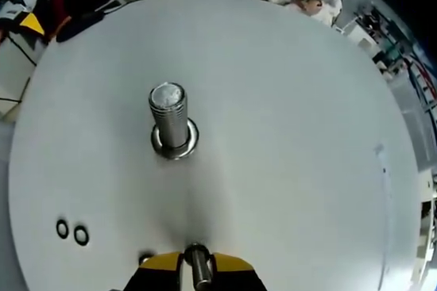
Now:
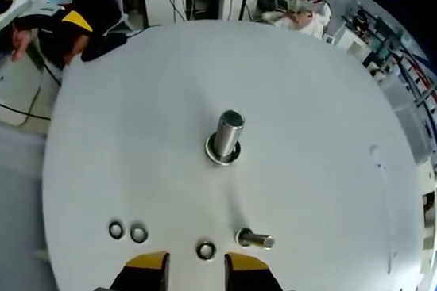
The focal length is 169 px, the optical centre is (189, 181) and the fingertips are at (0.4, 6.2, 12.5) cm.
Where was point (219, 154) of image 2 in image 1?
[170, 145]
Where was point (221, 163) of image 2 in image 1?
[172, 157]
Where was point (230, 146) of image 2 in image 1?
[177, 135]
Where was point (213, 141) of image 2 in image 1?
[160, 131]
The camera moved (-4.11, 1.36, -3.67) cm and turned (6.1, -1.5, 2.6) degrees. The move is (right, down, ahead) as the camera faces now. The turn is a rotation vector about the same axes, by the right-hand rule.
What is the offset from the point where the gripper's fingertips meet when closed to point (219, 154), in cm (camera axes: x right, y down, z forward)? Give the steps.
Same point in image 1: (170, 145)
Lens distortion: small
With the camera's turn undone = (170, 145) rotated by (-6.1, 1.5, -2.6) degrees = (174, 164)
Disparity in x = 174 − 219 = -45 px
Pixels from centre = 174 − 189 = -15 px
Depth = (focal length × move right − pixels from centre × move ahead) ÷ disparity = (169 × (-4.11) − (-15) × (-3.67)) ÷ (-45) = (-694.59 − 55.05) ÷ (-45) = -749.64 ÷ (-45) = 16.7 cm
Right of the camera = (x − centre x) × depth ÷ focal length = (219 − 189) × 16.7 ÷ 169 = 3.0 cm
Down from the camera = (y − centre y) × depth ÷ focal length = (154 − 181) × 16.7 ÷ 169 = -2.7 cm
Offset = (right, down, depth) − fingertips = (3.0, -2.7, 16.7) − (0.4, 6.2, 12.5) = (2.6, -8.9, 4.2) cm
Is that point where the fingertips would close? no
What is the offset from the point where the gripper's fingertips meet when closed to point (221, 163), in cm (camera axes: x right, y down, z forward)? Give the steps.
Same point in image 1: (172, 157)
Lens distortion: small
With the camera's turn undone = (172, 157) rotated by (-6.1, 1.5, -2.6) degrees = (176, 176)
Disparity in x = 176 − 221 = -45 px
Pixels from centre = 176 − 189 = -13 px
Depth = (focal length × move right − pixels from centre × move ahead) ÷ disparity = (169 × (-4.11) − (-13) × (-3.67)) ÷ (-45) = (-694.59 − 47.71) ÷ (-45) = -742.3 ÷ (-45) = 16.5 cm
Right of the camera = (x − centre x) × depth ÷ focal length = (221 − 189) × 16.5 ÷ 169 = 3.1 cm
Down from the camera = (y − centre y) × depth ÷ focal length = (163 − 181) × 16.5 ÷ 169 = -1.8 cm
Offset = (right, down, depth) − fingertips = (3.1, -1.8, 16.5) − (0.4, 6.2, 12.5) = (2.7, -8.0, 4.0) cm
Is that point where the fingertips would close? no
